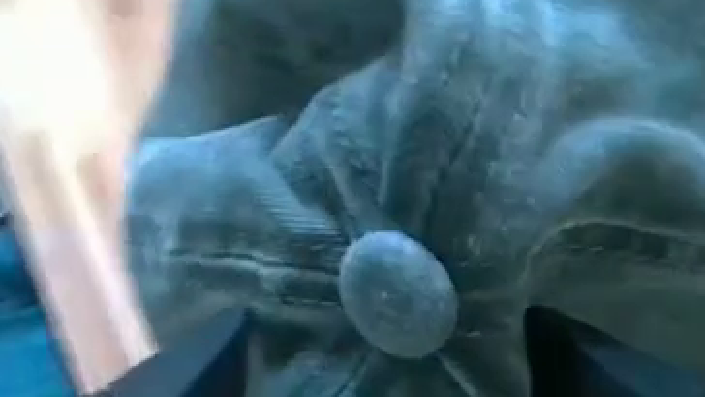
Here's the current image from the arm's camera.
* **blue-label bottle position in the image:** blue-label bottle not found
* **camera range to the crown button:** 9.2 cm
